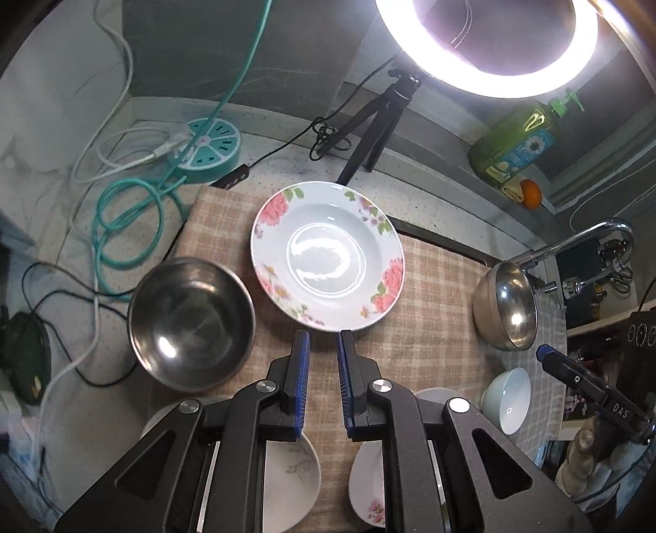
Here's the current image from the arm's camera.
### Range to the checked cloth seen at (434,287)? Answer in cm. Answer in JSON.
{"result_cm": 33.9}

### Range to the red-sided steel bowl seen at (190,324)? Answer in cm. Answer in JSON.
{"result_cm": 21.0}

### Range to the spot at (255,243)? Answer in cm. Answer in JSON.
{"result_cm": 24.1}

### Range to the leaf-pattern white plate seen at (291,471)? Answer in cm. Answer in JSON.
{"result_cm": 20.1}

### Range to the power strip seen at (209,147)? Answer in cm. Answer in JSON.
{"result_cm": 29.9}

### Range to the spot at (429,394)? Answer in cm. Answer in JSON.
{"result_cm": 26.8}

